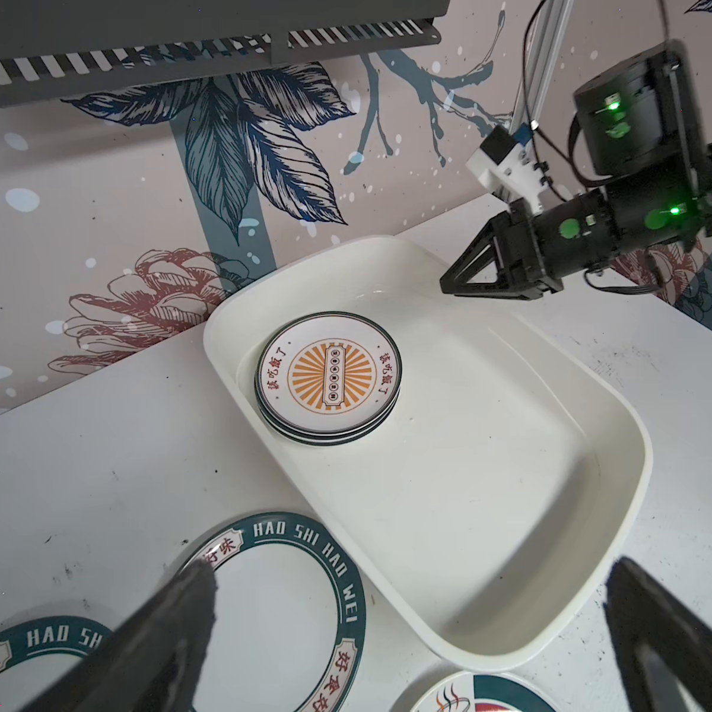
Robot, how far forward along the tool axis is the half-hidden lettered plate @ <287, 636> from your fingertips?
approx. 0.149 metres
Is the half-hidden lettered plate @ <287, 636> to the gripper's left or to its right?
left
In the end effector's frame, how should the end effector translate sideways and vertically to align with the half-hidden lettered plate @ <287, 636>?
left: 0.105 metres / down: 0.283 metres
